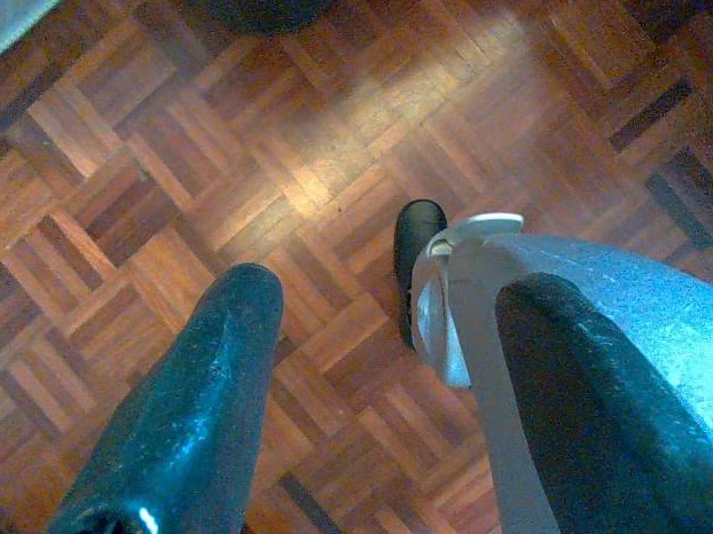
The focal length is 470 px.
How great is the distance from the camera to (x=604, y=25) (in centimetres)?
60.3

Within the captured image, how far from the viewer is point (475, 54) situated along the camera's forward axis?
611 mm

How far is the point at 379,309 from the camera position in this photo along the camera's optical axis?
63.0cm

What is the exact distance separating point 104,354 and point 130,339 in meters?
0.044

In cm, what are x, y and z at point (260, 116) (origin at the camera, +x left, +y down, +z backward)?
(13.1, -20.6, -62.8)

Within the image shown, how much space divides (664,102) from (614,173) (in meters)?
0.113

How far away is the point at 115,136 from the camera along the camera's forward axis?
0.641m

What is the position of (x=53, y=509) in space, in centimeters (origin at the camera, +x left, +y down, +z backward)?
(44.9, 35.9, -67.3)

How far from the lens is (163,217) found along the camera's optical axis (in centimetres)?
64.0

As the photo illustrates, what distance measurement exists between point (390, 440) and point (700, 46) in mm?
673

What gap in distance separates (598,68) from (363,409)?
56.1cm

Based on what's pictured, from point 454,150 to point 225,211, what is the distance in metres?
0.323

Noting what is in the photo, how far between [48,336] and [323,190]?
449 millimetres

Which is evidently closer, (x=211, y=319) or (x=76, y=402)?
(x=211, y=319)

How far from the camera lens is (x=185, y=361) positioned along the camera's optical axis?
6.3cm

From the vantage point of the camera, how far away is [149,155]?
25.14 inches

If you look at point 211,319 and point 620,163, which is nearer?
point 211,319

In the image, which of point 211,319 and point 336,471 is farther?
point 336,471

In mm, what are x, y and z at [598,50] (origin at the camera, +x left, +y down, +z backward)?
(-322, -287, -604)

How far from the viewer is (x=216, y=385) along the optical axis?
0.198 feet

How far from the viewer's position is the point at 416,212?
59.6 centimetres
